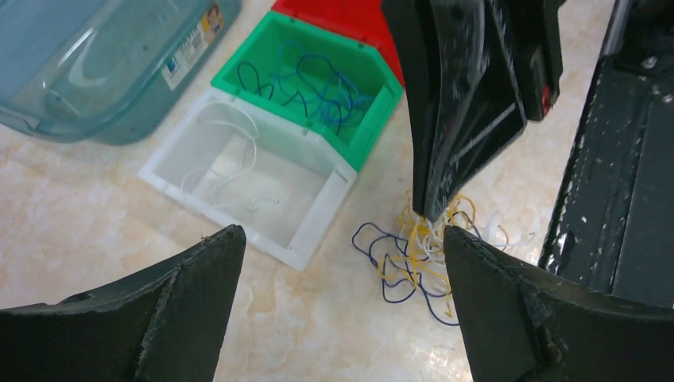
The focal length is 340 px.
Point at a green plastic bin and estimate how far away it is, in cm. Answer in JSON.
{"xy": [342, 111], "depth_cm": 42.7}
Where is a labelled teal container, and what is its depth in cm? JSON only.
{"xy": [104, 57], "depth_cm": 49.3}
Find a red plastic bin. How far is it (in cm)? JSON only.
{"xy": [352, 17], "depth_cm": 48.4}
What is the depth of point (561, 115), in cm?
41.8
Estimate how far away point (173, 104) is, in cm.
44.8
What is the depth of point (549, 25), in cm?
15.4
